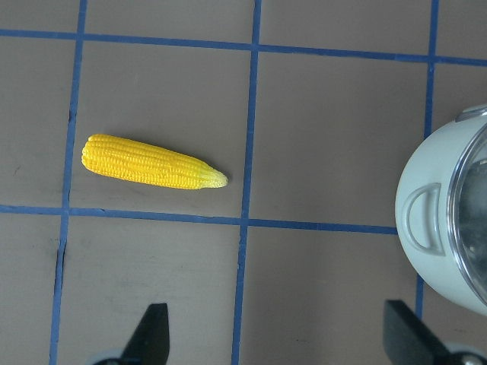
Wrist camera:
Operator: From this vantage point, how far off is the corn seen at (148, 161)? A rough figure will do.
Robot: 43 centimeters
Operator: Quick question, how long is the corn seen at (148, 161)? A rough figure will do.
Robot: 18 centimeters
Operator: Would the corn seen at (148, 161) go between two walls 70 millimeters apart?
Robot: yep
